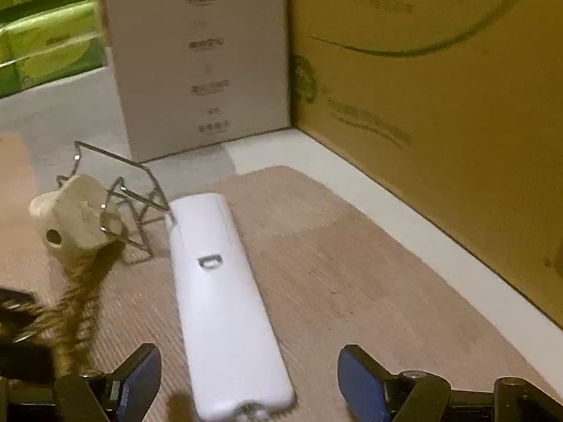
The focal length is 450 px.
Width-wise, the white casing comes in at four centimetres.
Out of the large cardboard box and the white carton, the one further from the camera is the white carton.
From where the picture was taken, the blurred clip is about twenty-one centimetres away.
The white casing sits twenty centimetres from the camera.
